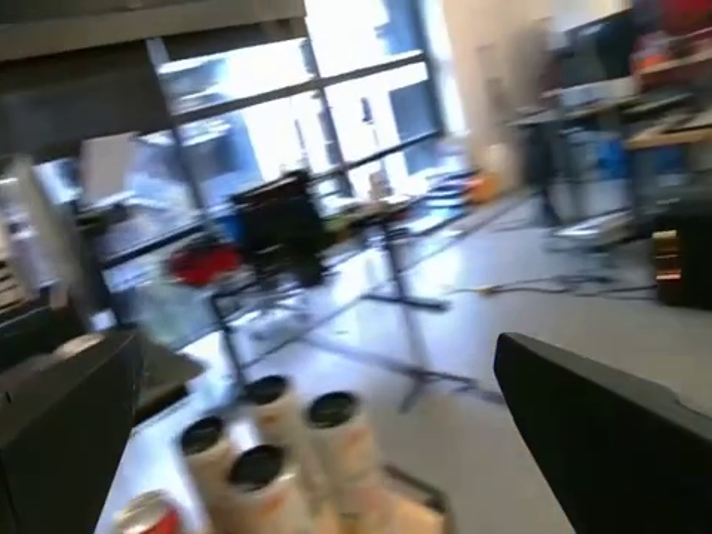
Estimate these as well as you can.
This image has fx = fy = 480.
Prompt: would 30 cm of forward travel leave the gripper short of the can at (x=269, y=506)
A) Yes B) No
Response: B

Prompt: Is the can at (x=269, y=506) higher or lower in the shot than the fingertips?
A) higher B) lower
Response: B

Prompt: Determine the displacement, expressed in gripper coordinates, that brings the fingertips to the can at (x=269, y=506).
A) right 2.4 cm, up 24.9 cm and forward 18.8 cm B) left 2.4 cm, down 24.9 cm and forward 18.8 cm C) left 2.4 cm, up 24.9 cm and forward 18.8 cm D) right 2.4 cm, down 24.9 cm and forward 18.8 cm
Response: B

